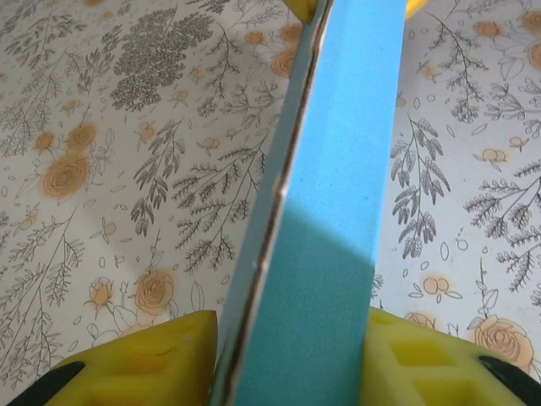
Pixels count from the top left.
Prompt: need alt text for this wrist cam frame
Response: Yellow gripper fingers on either side of a light blue object above a floral-print surface.

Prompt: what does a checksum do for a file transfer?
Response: It lets the receiver check whether the data was corrupted or changed along the way.

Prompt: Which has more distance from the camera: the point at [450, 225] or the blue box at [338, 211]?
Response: The point at [450, 225].

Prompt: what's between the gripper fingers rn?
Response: a light blue, box-like object

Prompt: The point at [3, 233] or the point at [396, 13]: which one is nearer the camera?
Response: The point at [396, 13].

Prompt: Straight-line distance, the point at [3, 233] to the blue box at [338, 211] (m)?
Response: 0.294 meters.

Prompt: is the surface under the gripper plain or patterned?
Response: patterned, with flowers and leaves

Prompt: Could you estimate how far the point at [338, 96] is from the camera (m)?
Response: 0.093 meters.

